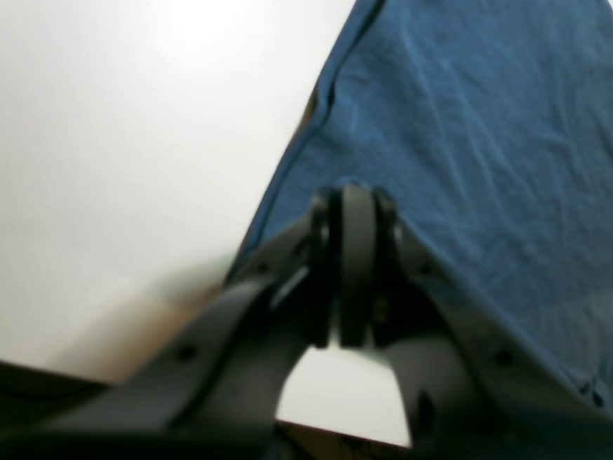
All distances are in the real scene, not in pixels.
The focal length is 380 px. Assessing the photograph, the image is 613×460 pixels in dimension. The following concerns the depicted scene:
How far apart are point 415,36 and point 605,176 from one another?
0.990 ft

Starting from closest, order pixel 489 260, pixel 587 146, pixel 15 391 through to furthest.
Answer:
pixel 15 391 → pixel 489 260 → pixel 587 146

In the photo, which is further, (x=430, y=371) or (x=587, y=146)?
(x=587, y=146)

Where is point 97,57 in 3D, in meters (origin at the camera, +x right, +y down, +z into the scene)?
(-0.065, -0.054, 0.125)

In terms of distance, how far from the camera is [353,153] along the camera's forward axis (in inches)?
7.26

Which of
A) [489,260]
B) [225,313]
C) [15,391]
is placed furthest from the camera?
[489,260]

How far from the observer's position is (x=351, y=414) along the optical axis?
7.39 inches

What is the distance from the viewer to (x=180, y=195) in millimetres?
140

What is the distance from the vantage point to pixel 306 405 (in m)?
0.174

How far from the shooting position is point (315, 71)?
6.63 inches

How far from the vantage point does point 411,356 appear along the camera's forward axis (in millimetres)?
84

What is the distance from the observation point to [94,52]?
0.410 ft

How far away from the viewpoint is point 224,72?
14.7 cm

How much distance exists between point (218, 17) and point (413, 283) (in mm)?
124

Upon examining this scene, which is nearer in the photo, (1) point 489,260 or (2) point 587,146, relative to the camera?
(1) point 489,260

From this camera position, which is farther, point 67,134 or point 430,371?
point 67,134

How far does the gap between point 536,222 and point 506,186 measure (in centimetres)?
5.1

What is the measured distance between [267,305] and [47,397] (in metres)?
0.090

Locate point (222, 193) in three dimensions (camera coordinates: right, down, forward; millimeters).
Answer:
(-31, -14, 149)

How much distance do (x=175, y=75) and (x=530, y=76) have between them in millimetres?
258

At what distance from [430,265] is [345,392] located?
122 millimetres

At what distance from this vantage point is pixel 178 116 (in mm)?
139

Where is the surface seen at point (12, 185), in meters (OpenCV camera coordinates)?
(-0.082, -0.012, 0.116)
